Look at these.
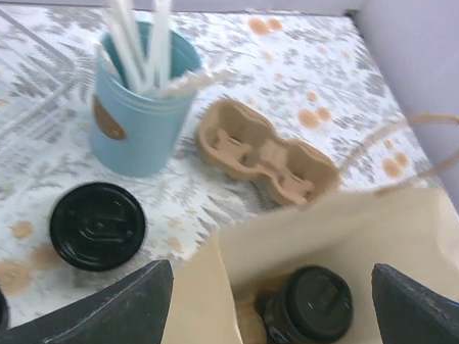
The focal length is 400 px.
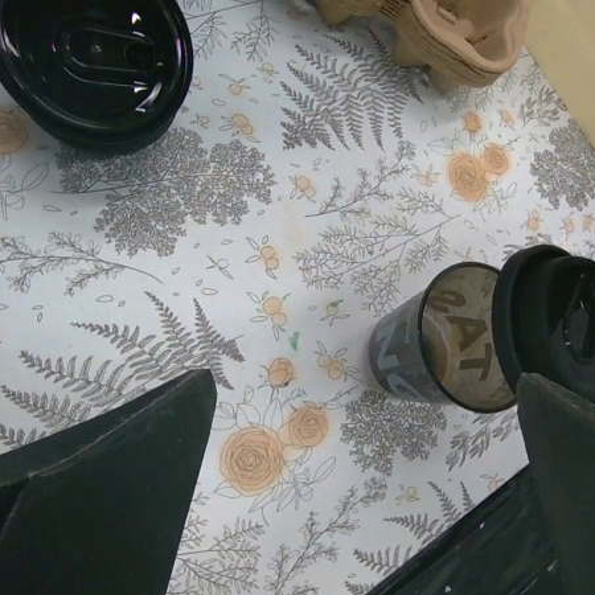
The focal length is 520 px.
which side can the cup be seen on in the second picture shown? Right
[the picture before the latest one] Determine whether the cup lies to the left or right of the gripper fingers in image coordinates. Left
